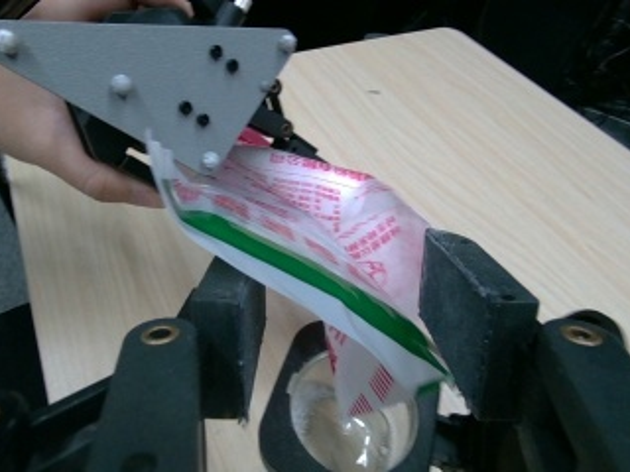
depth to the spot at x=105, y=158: 7.2 inches.
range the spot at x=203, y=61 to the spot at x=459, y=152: 14.4 inches.
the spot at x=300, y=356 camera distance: 8.0 inches.
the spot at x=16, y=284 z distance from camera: 37.9 inches.
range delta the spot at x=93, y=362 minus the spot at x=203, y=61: 5.4 inches.
